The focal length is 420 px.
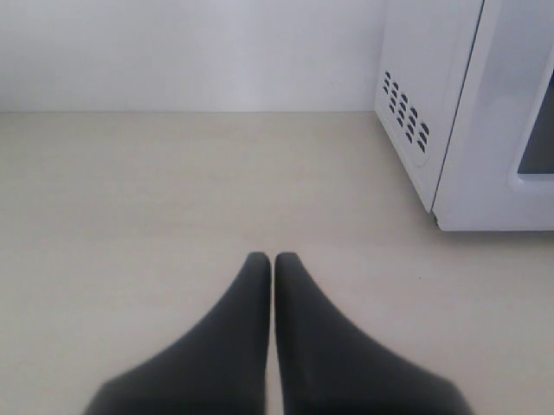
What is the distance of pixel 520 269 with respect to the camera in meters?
0.380

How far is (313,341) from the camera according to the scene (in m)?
0.070

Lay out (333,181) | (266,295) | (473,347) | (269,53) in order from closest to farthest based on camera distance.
1. (266,295)
2. (473,347)
3. (333,181)
4. (269,53)

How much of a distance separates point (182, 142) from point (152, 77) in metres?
0.124

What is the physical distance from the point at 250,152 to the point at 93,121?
26.2cm

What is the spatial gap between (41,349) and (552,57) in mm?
428

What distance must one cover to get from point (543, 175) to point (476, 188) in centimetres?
5.8

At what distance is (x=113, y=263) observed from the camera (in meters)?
0.390

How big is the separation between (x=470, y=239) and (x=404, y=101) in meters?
0.180

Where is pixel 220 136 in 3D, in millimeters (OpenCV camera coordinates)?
(-79, -75, 607)

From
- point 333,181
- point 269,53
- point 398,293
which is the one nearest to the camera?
point 398,293

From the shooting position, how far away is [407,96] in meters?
0.493

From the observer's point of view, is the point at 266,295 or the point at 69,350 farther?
the point at 69,350

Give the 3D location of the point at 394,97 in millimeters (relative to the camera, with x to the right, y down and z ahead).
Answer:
(152, -116, 545)

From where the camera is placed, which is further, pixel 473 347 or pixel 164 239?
pixel 164 239

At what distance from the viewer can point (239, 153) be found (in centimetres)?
56.2

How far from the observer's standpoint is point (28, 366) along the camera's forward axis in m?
0.303

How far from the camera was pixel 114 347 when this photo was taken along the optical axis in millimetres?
314

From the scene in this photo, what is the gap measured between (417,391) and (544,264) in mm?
403

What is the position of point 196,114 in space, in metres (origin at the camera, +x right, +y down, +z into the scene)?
(-0.125, -0.116, 0.672)

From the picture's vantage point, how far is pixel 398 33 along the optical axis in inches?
20.70

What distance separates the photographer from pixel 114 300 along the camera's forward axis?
0.353 m

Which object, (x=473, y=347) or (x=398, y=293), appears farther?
(x=398, y=293)
